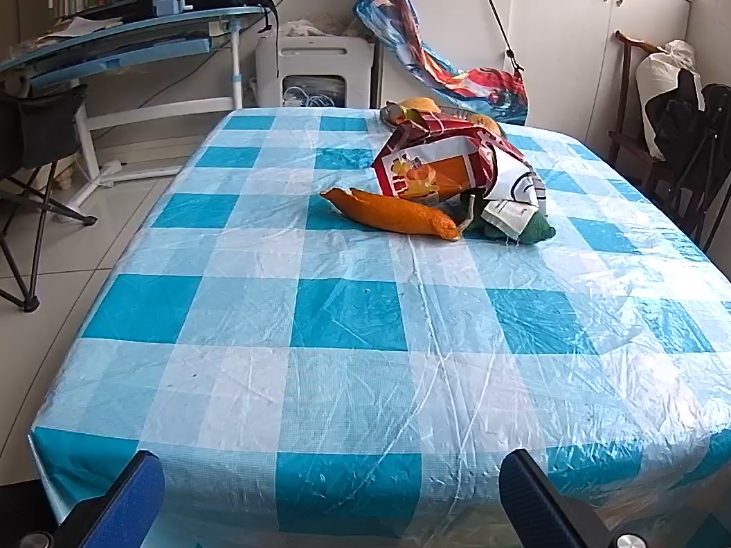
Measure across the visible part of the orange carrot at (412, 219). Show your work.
True size ~ 9.3 cm
Edge pixels: (325, 200), (462, 230)
Size in pixels = sqrt((462 - 325)**2 + (230 - 200)**2) = 140 px
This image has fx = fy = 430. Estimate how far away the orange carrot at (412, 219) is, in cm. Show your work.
Depth = focal length * true size / size in pixels = 430 * 9.3 / 140 = 28.6 cm
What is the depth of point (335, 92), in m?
1.171
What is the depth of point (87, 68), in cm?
84.8
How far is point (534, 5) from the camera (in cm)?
90.6
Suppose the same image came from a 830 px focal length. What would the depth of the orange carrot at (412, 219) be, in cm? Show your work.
Depth = focal length * true size / size in pixels = 830 * 9.3 / 140 = 55.1 cm
